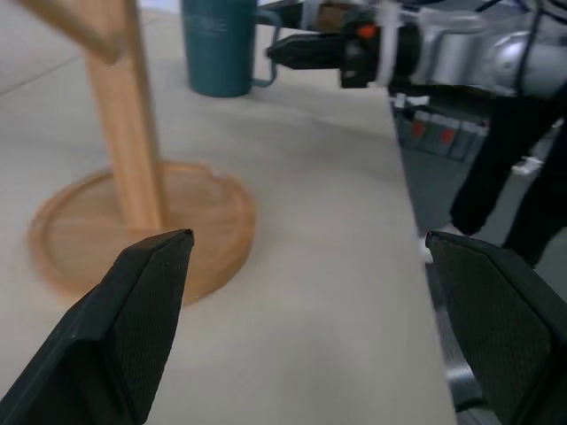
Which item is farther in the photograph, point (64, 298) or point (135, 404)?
point (64, 298)

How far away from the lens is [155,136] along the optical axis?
0.181m

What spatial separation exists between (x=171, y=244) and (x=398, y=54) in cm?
29.8

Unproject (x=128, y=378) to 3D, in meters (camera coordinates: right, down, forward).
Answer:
(-0.028, 0.030, 0.063)

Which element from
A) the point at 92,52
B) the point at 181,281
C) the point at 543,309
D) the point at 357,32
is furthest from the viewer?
the point at 357,32

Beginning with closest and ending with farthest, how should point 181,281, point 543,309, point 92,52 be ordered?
point 543,309 → point 181,281 → point 92,52

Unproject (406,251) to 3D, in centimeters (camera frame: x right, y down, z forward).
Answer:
(8.4, 2.6, 23.9)

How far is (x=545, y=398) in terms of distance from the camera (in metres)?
0.060

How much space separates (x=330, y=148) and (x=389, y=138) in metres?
0.071

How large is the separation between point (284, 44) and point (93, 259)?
0.258 metres

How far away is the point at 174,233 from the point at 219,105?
1.042 feet

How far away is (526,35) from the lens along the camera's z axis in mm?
302

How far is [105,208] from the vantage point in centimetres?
21.8

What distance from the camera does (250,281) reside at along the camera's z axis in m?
0.208

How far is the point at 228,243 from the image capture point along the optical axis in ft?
0.686

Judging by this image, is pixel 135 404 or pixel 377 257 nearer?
pixel 135 404

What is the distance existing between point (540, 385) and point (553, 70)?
35.2 centimetres

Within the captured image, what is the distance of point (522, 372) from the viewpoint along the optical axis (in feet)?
0.209

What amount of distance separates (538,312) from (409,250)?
18.3cm

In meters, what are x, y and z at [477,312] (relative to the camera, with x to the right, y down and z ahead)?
(0.043, 0.022, 0.077)

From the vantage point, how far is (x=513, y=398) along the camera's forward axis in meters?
0.066

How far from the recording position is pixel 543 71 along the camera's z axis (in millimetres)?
308

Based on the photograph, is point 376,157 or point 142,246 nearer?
point 142,246
